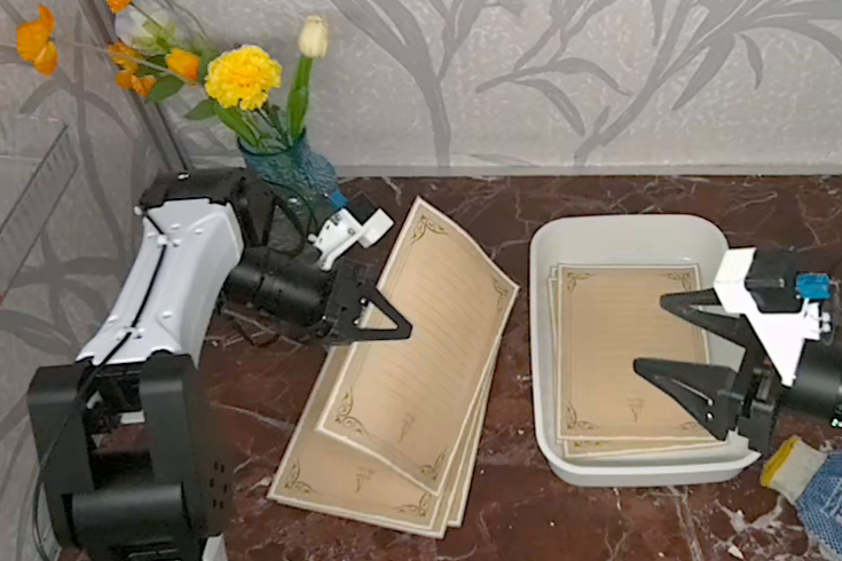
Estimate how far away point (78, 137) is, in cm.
102.8
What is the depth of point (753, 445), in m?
0.564
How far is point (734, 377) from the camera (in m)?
0.536
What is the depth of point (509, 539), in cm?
89.6
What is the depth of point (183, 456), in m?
0.508
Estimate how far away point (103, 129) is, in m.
1.072
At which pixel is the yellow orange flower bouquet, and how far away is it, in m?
(155, 42), 1.014 m
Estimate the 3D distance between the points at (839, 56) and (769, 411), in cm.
75.2
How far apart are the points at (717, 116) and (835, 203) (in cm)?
20.8
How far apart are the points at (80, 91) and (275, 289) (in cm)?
49.0
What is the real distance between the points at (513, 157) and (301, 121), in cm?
34.9
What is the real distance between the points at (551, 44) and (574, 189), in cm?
21.6
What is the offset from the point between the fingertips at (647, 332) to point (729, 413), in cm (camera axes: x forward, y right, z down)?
-6.0, 4.5, 4.6
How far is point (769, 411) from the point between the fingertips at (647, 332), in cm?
11.2
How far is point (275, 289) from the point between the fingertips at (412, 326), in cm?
14.2
